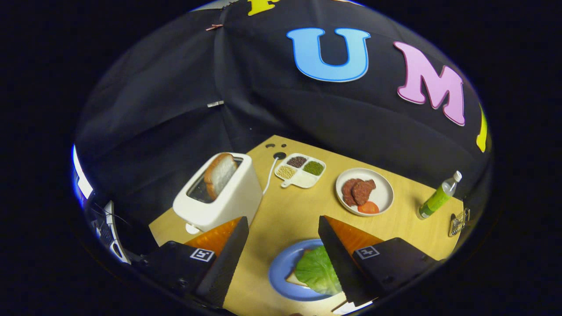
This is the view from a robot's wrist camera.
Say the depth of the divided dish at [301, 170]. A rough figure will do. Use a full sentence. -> Seen from the camera, the divided dish at [301, 170] lies at a depth of 496 mm.
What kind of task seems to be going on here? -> preparing food, perhaps a sandwich
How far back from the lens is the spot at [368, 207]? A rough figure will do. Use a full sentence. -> The camera is separated from the spot at [368, 207] by 356 mm.
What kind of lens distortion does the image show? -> wide-angle fisheye distortion
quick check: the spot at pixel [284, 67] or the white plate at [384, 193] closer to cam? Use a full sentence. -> Of the spot at pixel [284, 67] and the white plate at [384, 193], nearest the camera position is the white plate at [384, 193].
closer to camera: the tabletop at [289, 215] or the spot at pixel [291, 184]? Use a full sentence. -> Of the spot at pixel [291, 184] and the tabletop at [289, 215], the one nearer the lens is the tabletop at [289, 215].
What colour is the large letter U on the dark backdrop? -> The letter U is light blue.
